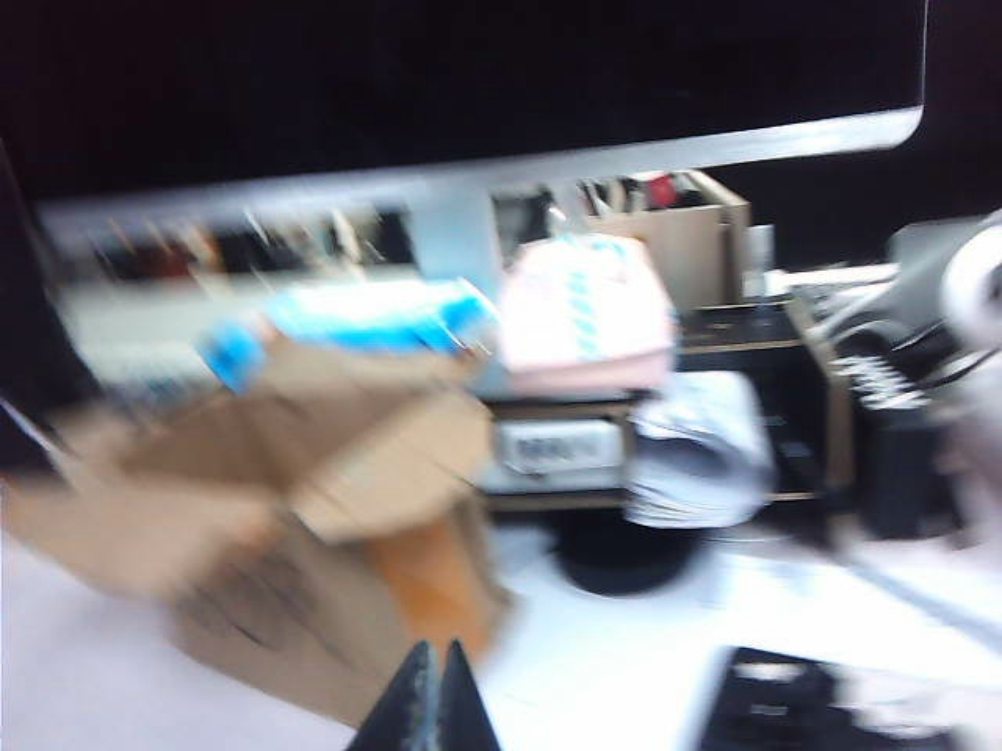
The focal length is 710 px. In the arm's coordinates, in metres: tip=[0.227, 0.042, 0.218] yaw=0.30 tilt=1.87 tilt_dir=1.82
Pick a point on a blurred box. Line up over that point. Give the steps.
Blurred box: pixel (281, 518)
Going straight down, the gripper lands: below the image
Error right in the image ≈ -0.100 m
Error up in the image ≈ 0.191 m
Image right, in the arm's axes = (cos(yaw), sin(yaw)) = (cos(0.30), sin(0.30)) = (0.955, 0.296)
Image up, in the arm's axes = (-sin(yaw), cos(yaw)) = (-0.296, 0.955)
Move = error right × image right + error up × image up = -0.100 × (0.955, 0.296) + 0.191 × (-0.296, 0.955) = (-0.152, 0.153) m
New position = tip + move = (0.227, 0.042) + (-0.152, 0.153) = (0.075, 0.195) m
Length of the move = √((-0.152)² + 0.153²) = 0.216 m
Already lined up (within 0.02 m)? 0.216 ≥ 0.02, so no
